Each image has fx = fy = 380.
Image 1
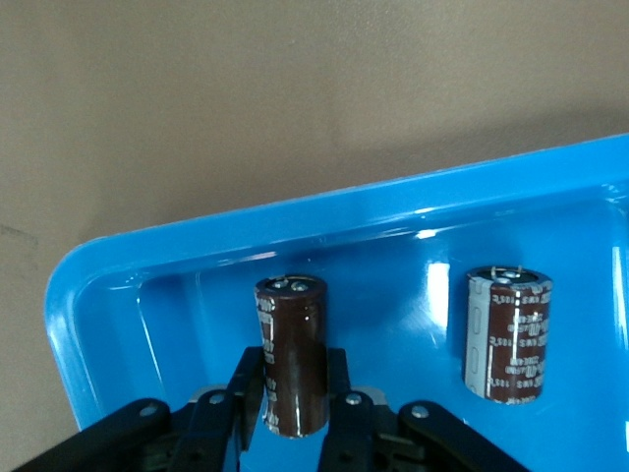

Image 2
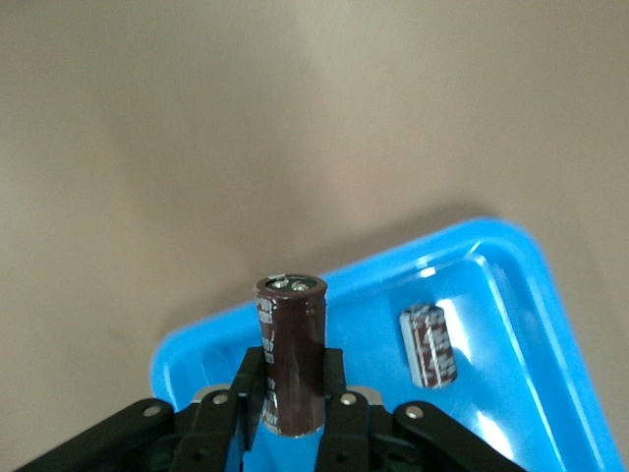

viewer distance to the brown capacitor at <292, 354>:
146 mm
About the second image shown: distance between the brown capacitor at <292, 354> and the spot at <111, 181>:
215 mm
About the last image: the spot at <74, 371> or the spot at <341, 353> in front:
the spot at <341, 353>
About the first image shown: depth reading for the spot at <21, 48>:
166 mm
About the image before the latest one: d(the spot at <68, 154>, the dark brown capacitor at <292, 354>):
136 mm
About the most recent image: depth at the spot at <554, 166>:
248 mm
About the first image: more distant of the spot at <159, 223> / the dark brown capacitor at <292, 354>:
the spot at <159, 223>
